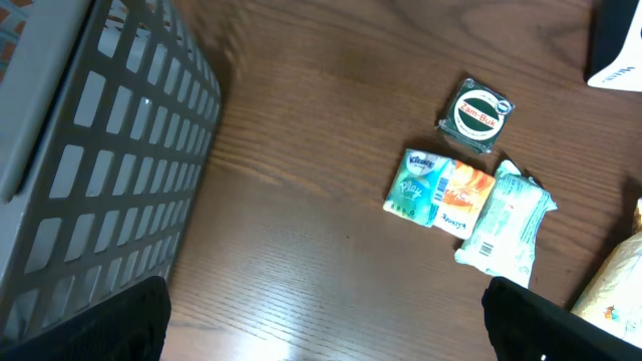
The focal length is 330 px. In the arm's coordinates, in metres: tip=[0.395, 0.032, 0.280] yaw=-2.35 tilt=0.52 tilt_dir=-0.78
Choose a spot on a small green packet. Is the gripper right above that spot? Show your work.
Small green packet: at (479, 109)
Going straight down, the gripper lands at: (322, 225)
Gap right in the image ~ 0.173 m
Gap up in the image ~ 0.130 m
Image right, in the arm's axes = (cos(yaw), sin(yaw)) = (cos(-2.35), sin(-2.35)) = (-0.703, -0.711)
Image up, in the arm's axes = (-sin(yaw), cos(yaw)) = (0.711, -0.703)
Move = gap right * image right + gap up * image up = 0.173 * (-0.703, -0.711) + 0.130 * (0.711, -0.703) = (-0.029, -0.214) m
Target = tip + move = (0.395, 0.032) + (-0.029, -0.214) = (0.366, -0.182) m
Length of the move = sqrt((-0.029)**2 + (-0.214)**2) = 0.216 m
Lined up (within 0.02 m)? 0.216 >= 0.02, so no
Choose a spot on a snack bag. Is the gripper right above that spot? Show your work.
Snack bag: at (498, 250)
Going straight down, the gripper lands at: (322, 225)
Gap right in the image ~ 0.188 m
Gap up in the image ~ -0.022 m
Image right, in the arm's axes = (cos(yaw), sin(yaw)) = (cos(-2.35), sin(-2.35)) = (-0.703, -0.711)
Image up, in the arm's axes = (-sin(yaw), cos(yaw)) = (0.711, -0.703)
Move = gap right * image right + gap up * image up = 0.188 * (-0.703, -0.711) + (-0.022) * (0.711, -0.703) = (-0.148, -0.118) m
Target = tip + move = (0.395, 0.032) + (-0.148, -0.118) = (0.247, -0.086) m
Length of the move = sqrt((-0.148)**2 + (-0.118)**2) = 0.189 m
Lined up (within 0.02 m)? 0.189 >= 0.02, so no
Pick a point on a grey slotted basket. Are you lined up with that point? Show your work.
Grey slotted basket: at (94, 214)
Going straight down, the gripper lands at: (322, 225)
Gap right in the image ~ -0.132 m
Gap up in the image ~ 0.020 m
Image right, in the arm's axes = (cos(yaw), sin(yaw)) = (cos(-2.35), sin(-2.35)) = (-0.703, -0.711)
Image up, in the arm's axes = (-sin(yaw), cos(yaw)) = (0.711, -0.703)
Move = gap right * image right + gap up * image up = -0.132 * (-0.703, -0.711) + 0.020 * (0.711, -0.703) = (0.107, 0.080) m
Target = tip + move = (0.395, 0.032) + (0.107, 0.080) = (0.502, 0.112) m
Length of the move = sqrt(0.107**2 + 0.080**2) = 0.134 m
Lined up (within 0.02 m)? 0.134 >= 0.02, so no
